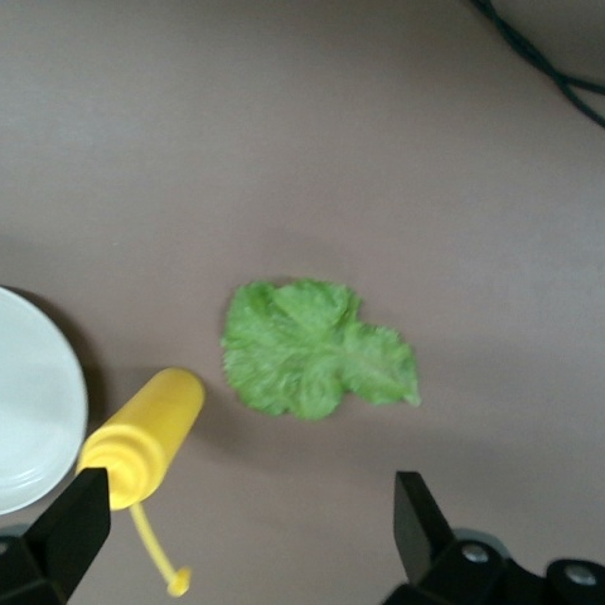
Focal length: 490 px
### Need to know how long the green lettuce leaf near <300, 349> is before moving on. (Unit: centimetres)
I'd guess 15.0 centimetres.

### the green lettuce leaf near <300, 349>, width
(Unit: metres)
Looks like 0.107 metres.

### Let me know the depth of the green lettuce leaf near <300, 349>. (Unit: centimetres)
Approximately 38.9 centimetres.

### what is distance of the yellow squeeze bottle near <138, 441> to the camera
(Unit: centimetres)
27.2 centimetres.

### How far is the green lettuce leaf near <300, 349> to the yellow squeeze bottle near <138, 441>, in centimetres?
~15.5 centimetres

